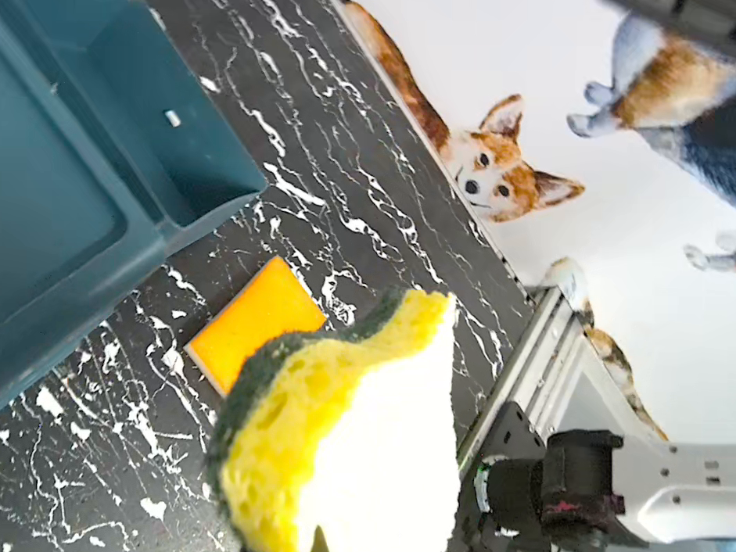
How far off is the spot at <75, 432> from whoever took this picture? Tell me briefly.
About 0.33 m.

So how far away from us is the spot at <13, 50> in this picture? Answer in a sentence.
I'd say 0.16 m.

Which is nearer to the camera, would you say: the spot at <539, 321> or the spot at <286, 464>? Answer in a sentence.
The nearer one is the spot at <286, 464>.

